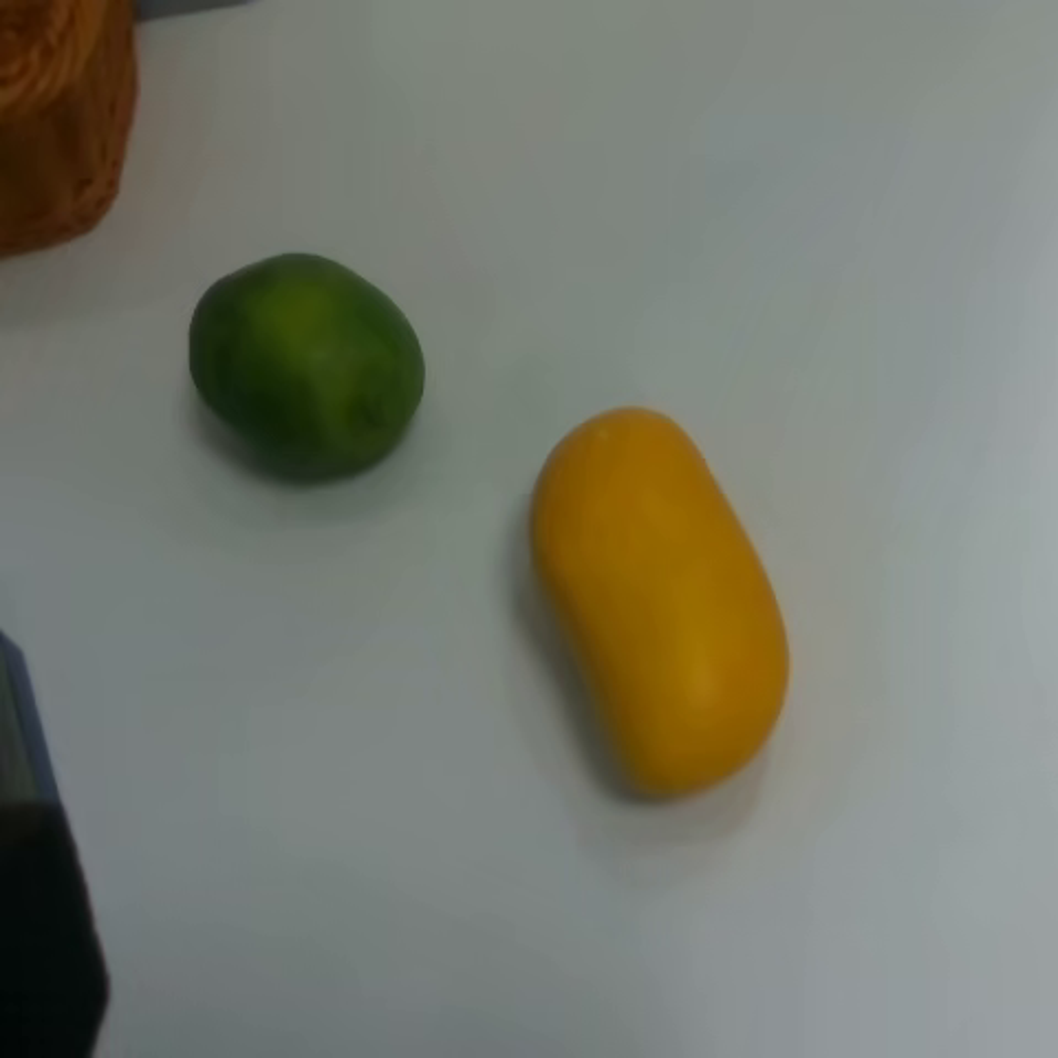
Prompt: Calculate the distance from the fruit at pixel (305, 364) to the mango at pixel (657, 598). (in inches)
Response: 3.8

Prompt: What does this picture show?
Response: It shows a green fruit and an orange-yellow fruit lying apart on a pale surface, with part of a brown, textured object in the corner.

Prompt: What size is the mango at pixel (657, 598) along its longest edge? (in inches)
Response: 3.4

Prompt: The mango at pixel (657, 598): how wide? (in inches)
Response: 1.9

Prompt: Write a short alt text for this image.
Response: A green fruit and an orange-yellow fruit on a pale surface.

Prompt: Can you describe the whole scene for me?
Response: A rounded green fruit and a longer, smooth orange-yellow one lie on a plain white or pale grey surface. Part of a brown, woven-looking object shows in the top left corner. A dark shape, probably part of the gripper, comes in at the lower left edge.

